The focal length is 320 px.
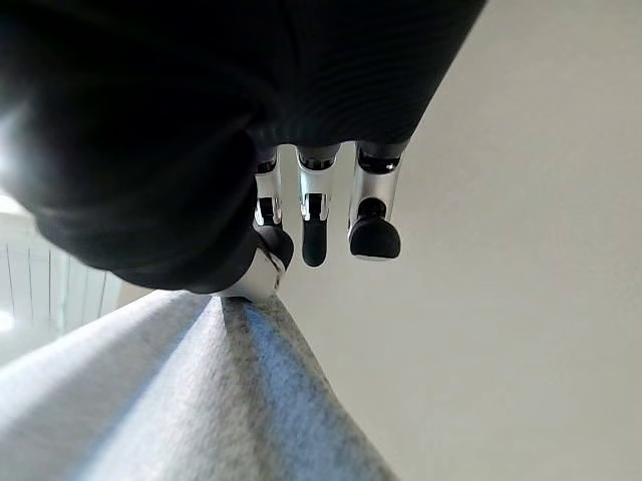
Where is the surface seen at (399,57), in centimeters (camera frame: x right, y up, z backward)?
(1.8, 3.9, -6.2)

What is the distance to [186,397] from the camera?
2.84 inches

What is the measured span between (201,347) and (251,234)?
0.108 ft

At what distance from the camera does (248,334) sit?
8.8 centimetres

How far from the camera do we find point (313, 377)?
0.080 meters

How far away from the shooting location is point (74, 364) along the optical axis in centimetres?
7.6

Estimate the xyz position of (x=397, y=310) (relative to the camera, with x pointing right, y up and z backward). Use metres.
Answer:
(0.156, -0.092, -0.538)

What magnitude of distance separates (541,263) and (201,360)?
51.3 centimetres

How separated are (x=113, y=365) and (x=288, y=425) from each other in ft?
0.150

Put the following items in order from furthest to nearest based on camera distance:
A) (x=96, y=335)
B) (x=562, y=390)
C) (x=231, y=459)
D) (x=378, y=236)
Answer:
1. (x=562, y=390)
2. (x=378, y=236)
3. (x=96, y=335)
4. (x=231, y=459)

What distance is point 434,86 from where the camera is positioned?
76mm

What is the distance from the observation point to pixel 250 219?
0.079 meters

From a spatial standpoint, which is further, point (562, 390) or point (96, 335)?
point (562, 390)

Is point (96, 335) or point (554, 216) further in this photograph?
point (554, 216)

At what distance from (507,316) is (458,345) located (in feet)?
0.267

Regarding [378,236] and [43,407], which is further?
[378,236]

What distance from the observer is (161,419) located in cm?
6.9

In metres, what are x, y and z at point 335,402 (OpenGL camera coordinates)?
(0.007, -0.036, -0.077)

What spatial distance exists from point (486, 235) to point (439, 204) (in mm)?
82

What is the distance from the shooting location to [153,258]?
66mm

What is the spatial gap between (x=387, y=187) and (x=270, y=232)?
0.185 feet

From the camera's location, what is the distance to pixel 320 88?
0.069 meters

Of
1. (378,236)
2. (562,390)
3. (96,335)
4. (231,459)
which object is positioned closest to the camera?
(231,459)
